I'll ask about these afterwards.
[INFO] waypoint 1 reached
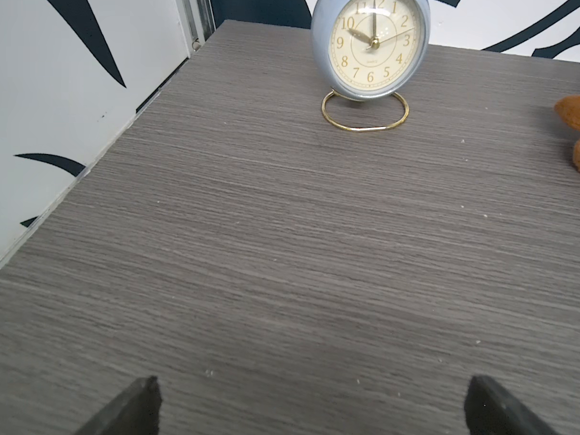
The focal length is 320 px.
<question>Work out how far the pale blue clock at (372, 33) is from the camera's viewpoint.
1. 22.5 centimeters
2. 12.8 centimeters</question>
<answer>1</answer>
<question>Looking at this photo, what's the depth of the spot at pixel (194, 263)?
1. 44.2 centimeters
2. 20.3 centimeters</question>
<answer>2</answer>
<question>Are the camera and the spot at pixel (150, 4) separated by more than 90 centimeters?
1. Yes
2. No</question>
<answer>2</answer>
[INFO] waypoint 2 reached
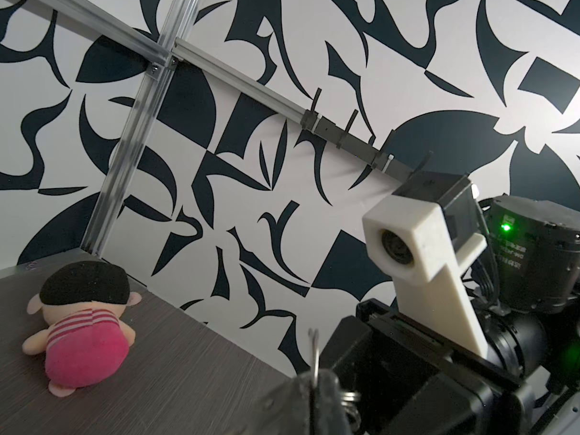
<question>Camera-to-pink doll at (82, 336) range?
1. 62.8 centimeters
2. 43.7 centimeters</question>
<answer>2</answer>
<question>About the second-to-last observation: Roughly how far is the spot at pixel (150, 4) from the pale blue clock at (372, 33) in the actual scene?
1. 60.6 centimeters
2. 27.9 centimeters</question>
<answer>2</answer>
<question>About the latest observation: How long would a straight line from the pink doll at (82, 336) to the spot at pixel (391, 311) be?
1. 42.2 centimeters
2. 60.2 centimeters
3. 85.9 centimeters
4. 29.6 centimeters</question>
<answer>1</answer>
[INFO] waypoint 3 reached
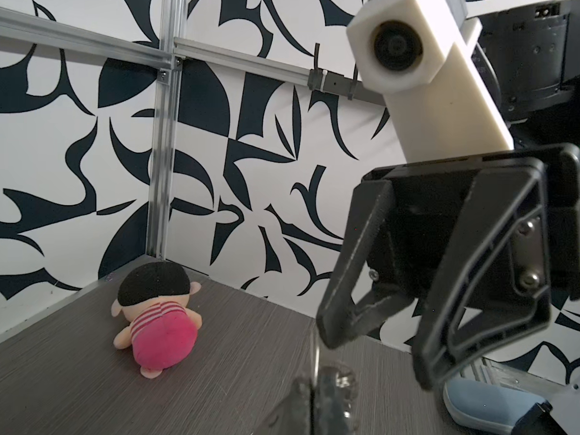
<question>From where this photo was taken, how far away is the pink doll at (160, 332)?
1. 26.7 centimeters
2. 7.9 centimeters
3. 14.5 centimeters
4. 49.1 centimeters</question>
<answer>4</answer>
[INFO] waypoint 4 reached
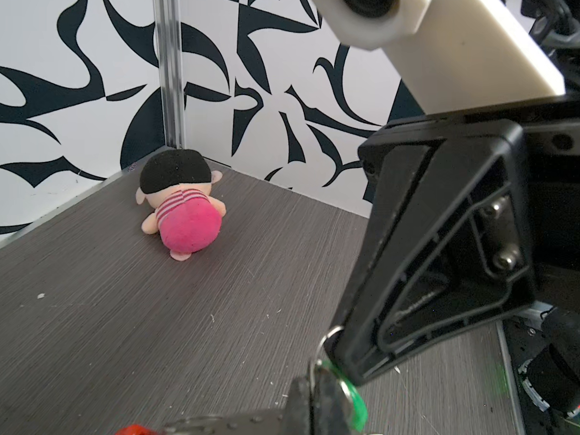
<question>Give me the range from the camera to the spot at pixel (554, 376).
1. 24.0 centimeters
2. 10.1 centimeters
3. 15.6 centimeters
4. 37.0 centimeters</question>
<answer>4</answer>
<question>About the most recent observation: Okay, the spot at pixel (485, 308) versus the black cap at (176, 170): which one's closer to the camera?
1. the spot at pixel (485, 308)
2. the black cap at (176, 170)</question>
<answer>1</answer>
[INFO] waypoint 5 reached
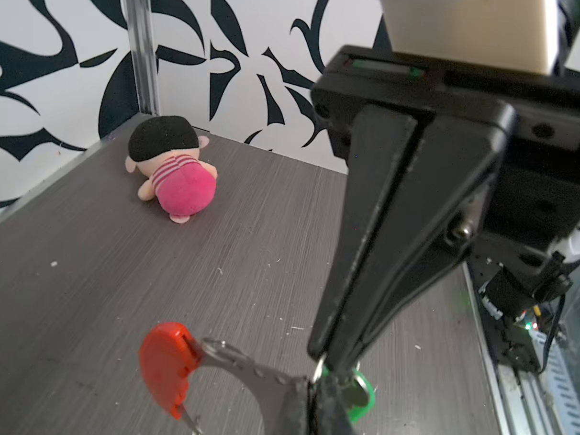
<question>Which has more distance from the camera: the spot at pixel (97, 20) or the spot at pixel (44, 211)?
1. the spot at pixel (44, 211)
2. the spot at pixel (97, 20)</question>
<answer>2</answer>
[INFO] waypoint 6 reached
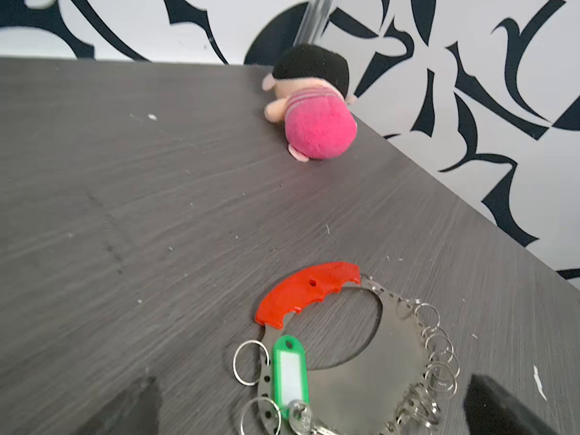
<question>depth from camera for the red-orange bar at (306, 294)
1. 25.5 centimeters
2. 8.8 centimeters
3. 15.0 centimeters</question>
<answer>1</answer>
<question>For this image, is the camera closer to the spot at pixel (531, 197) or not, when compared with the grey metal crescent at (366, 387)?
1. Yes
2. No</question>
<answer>2</answer>
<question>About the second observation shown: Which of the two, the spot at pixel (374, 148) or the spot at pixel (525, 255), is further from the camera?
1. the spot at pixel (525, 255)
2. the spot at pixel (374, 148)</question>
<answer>2</answer>
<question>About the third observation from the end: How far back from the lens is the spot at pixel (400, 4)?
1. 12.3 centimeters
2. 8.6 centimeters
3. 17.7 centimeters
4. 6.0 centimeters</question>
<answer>2</answer>
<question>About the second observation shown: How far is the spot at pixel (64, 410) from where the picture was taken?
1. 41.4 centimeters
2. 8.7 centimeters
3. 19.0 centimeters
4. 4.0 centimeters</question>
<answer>1</answer>
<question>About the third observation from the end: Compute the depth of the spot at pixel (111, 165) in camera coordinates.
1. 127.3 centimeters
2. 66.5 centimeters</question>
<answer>2</answer>
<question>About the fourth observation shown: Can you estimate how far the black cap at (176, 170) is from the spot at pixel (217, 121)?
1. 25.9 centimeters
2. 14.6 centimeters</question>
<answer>1</answer>
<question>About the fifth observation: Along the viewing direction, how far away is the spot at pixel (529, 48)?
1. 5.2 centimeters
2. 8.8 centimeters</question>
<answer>2</answer>
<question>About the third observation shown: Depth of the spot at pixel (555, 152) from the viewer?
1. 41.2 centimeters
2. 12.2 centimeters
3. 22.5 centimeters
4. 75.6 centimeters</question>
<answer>2</answer>
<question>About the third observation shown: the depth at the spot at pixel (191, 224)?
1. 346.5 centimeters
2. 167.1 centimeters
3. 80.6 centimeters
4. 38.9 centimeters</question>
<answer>3</answer>
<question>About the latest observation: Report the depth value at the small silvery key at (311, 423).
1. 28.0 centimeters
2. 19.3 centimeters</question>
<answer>2</answer>
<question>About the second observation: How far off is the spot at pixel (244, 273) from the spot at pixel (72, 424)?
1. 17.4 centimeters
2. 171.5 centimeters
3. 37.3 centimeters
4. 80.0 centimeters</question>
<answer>3</answer>
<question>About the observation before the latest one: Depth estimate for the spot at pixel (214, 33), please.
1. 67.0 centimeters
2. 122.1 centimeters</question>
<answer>1</answer>
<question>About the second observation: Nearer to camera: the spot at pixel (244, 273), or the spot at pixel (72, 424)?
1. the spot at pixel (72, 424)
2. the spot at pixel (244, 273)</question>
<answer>1</answer>
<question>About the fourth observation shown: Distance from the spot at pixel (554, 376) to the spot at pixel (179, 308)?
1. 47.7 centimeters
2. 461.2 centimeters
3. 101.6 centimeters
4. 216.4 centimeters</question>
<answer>1</answer>
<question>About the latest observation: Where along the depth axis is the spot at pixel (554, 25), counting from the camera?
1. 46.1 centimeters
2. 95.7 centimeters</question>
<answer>1</answer>
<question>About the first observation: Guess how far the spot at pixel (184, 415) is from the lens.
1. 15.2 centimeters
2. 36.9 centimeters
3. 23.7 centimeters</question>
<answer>1</answer>
